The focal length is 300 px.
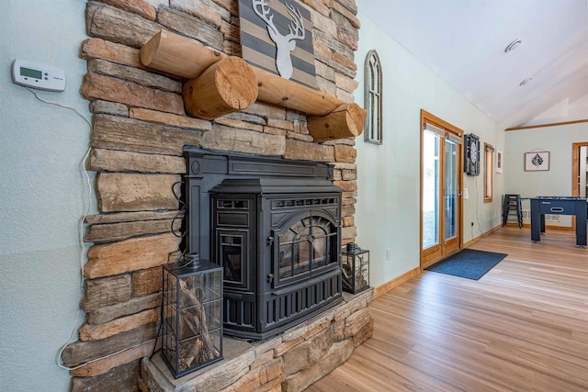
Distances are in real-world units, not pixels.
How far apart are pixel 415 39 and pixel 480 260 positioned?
3.16 metres

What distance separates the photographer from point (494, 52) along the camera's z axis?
3.86 meters

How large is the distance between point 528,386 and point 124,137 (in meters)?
2.41

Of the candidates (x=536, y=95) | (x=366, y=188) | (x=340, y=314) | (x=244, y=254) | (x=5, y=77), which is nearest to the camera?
(x=5, y=77)

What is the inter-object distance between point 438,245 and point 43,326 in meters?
4.44

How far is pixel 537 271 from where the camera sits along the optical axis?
3719 mm

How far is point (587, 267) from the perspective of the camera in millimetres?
3857

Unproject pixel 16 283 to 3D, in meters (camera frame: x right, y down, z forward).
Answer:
(-1.00, 0.31, 1.06)

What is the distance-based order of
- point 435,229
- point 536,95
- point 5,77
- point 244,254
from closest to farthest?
point 5,77, point 244,254, point 435,229, point 536,95

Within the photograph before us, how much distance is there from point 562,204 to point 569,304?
3.55m

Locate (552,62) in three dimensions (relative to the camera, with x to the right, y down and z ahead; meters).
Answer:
(4.12, -2.12, 4.72)

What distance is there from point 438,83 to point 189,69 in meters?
3.85

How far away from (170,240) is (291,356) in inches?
34.4

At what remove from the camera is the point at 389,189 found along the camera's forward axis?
308 centimetres

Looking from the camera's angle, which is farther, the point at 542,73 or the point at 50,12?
the point at 542,73

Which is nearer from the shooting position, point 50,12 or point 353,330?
point 50,12

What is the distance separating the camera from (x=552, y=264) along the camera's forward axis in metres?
4.00

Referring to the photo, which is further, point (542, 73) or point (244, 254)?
point (542, 73)

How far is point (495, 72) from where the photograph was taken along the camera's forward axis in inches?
176

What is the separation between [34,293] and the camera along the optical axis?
110 cm

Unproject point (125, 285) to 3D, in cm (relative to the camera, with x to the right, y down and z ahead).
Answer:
(-71, 38, 125)

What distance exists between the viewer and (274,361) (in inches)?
57.7

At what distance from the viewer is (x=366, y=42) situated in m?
2.72
